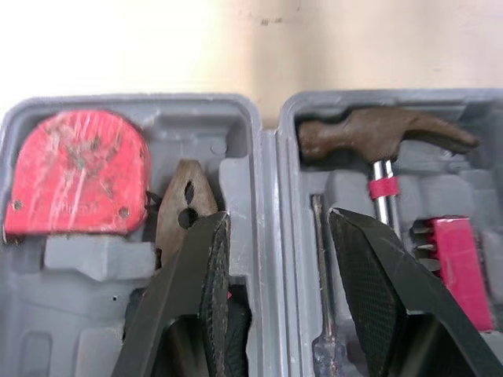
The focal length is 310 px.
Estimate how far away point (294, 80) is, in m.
0.168
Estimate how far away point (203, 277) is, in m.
0.065
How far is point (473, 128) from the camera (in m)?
0.150
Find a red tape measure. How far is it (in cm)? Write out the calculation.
Location: (75, 173)
Endpoints: (13, 176), (150, 169)
Span in the image = sqrt((150 - 13)^2 + (176 - 169)^2) = 137 px
Real span: about 5.8 cm
Distance from the camera = focal length * real span / span in the image = 310 * 5.8 / 137 = 13.1 cm
